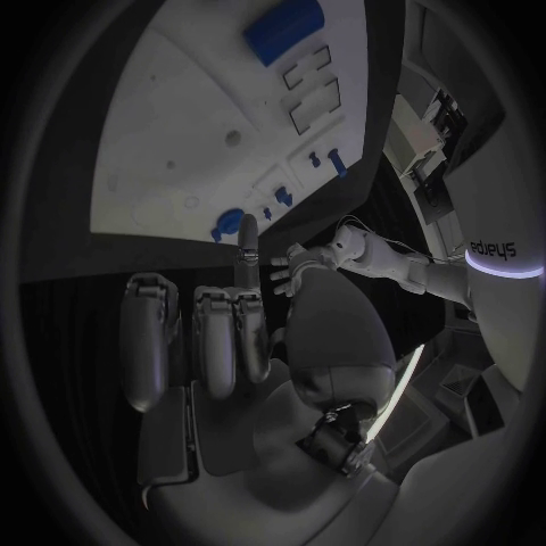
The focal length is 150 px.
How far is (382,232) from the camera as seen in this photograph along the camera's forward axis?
3.585 ft

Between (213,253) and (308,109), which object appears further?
(213,253)

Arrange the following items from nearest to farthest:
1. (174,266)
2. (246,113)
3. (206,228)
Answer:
(246,113) → (206,228) → (174,266)

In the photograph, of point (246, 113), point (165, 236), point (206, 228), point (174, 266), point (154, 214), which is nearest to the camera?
point (246, 113)

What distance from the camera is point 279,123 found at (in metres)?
0.163

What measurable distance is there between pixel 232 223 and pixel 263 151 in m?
0.129

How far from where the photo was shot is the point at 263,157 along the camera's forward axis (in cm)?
20.4

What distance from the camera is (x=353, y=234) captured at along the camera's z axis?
1.323 ft

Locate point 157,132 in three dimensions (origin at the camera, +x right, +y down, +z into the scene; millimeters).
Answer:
(-103, -104, 95)

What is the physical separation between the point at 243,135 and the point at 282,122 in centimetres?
5.8

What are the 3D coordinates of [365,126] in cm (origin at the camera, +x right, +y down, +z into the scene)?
(18.6, -22.5, 20.8)

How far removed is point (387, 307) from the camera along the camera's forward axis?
0.997 metres

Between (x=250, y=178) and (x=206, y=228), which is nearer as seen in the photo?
(x=250, y=178)

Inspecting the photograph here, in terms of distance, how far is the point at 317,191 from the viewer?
0.367m

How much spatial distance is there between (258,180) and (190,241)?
0.590 ft

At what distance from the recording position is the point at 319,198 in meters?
0.404

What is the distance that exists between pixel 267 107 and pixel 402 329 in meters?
1.468

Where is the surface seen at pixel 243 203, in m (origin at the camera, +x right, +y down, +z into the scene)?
(-0.049, -0.108, 0.281)

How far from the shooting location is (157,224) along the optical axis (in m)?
0.208

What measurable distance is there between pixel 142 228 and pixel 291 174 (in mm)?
270

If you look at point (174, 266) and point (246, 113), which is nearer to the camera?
point (246, 113)

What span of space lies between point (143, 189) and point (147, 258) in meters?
0.164

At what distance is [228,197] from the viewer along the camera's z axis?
24.6 centimetres
